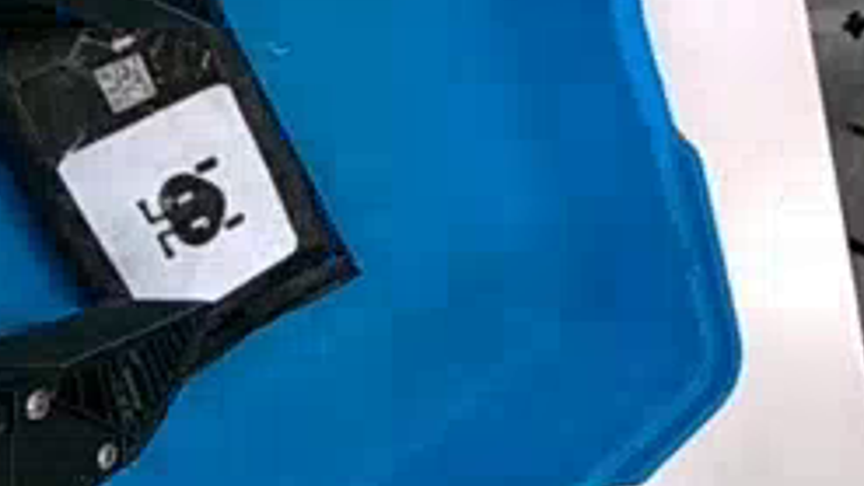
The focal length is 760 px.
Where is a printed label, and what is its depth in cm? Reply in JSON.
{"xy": [169, 183], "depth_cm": 23.6}
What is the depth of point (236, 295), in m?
0.257
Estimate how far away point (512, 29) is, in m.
0.315
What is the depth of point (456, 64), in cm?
31.7
